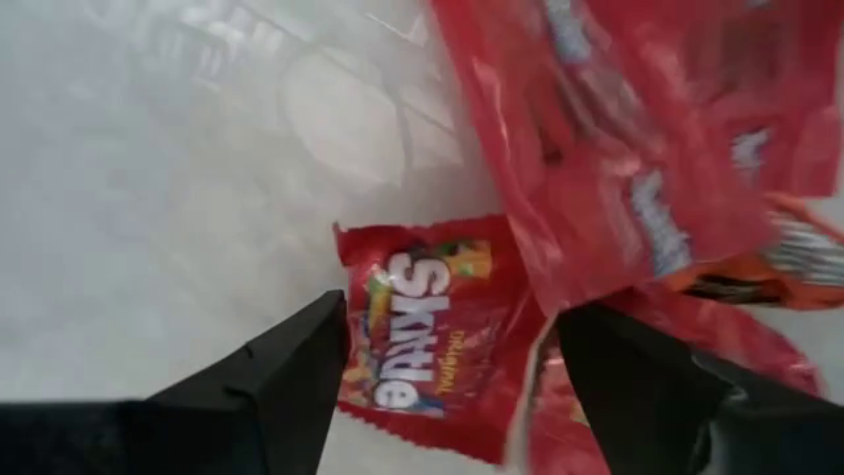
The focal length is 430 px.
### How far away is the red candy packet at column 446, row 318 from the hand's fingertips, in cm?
About 1 cm

